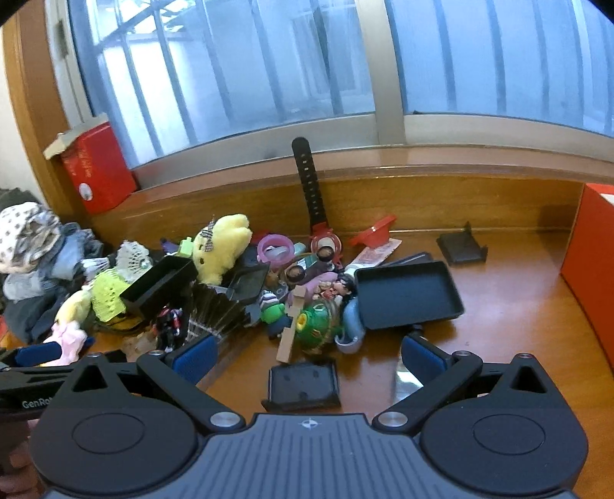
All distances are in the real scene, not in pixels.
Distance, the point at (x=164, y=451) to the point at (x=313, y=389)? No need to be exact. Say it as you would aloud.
Twenty centimetres
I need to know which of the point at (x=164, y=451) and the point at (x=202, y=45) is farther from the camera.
The point at (x=202, y=45)
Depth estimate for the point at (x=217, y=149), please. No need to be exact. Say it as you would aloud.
Fifty centimetres
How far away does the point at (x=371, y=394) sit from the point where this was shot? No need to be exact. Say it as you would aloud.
Twenty-two centimetres
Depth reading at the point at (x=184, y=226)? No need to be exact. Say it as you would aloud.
Forty-five centimetres
